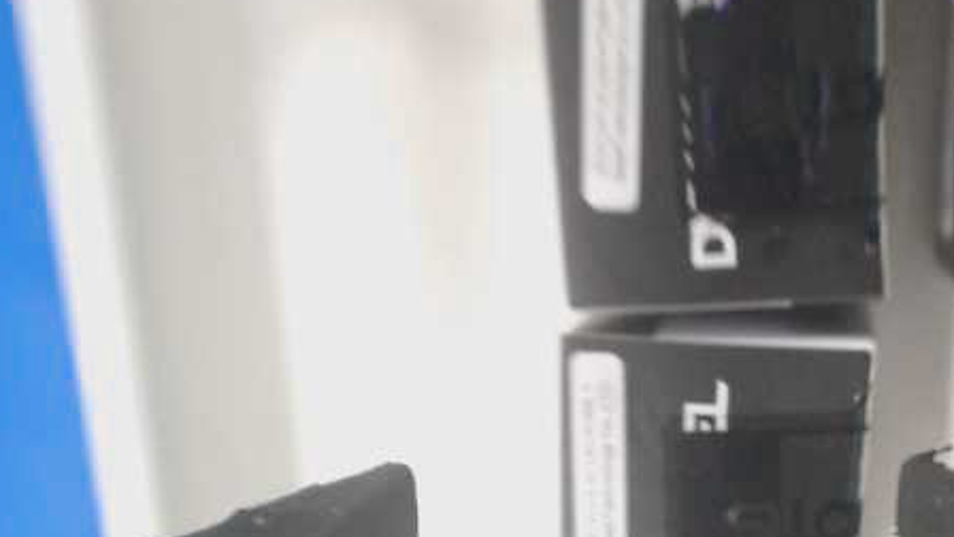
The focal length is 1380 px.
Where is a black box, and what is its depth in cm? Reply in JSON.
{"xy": [718, 62], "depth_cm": 19.3}
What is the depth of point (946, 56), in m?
0.226
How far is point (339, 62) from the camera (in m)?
0.253
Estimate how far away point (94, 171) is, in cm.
23.9
